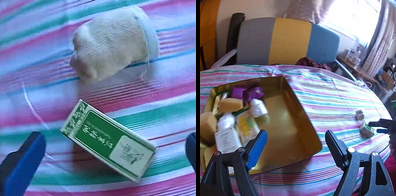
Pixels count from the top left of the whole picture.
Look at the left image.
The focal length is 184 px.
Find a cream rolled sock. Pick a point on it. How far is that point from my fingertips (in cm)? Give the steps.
Where the fingertips would meet: at (116, 131), depth: about 12.9 cm
Cream rolled sock: at (113, 42), depth: about 14.6 cm
Ahead = object depth - fingertip depth = 14.6 - 12.9 = 1.7 cm
Right of the fingertips: about -0.3 cm
Down from the fingertips: about -6.7 cm
Straight-line distance = sqrt(ahead^2 + right^2 + down^2) = sqrt(1.7^2 + (-0.3)^2 + (-6.7)^2) = 6.9 cm
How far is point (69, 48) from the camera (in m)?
0.198
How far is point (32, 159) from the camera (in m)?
0.089
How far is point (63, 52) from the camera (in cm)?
19.9
